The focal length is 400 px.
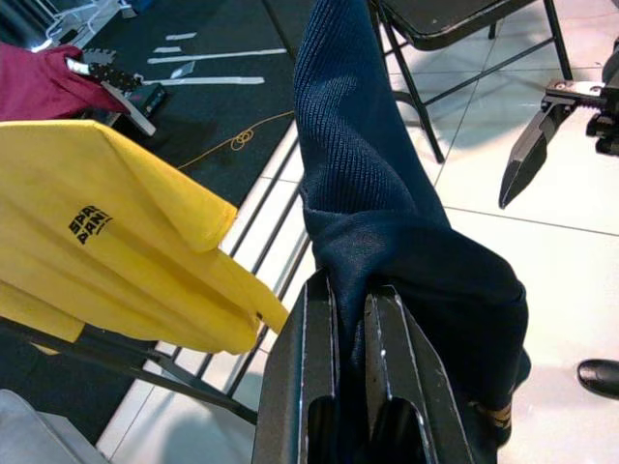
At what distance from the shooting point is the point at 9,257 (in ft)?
1.530

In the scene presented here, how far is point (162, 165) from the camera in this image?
1.355ft

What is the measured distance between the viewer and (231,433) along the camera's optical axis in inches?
37.88

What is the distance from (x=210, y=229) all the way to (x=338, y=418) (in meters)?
0.418

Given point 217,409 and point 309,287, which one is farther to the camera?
point 217,409

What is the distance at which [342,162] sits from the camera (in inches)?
3.81

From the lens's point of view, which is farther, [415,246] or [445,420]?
[415,246]

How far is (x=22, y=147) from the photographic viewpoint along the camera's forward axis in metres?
0.379

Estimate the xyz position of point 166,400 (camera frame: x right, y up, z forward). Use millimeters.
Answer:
(-411, -482, 1099)

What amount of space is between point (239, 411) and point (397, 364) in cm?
88.9

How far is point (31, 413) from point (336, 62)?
1054 millimetres

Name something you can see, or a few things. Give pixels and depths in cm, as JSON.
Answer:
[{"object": "navy cloth", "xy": [387, 193], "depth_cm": 9.8}]

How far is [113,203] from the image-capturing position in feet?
1.456

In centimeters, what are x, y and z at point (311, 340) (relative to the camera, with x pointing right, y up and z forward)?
(0.0, -2.0, 7.2)

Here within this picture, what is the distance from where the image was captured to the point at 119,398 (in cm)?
116.8

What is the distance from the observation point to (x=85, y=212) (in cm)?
45.3

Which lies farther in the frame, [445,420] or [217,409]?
[217,409]
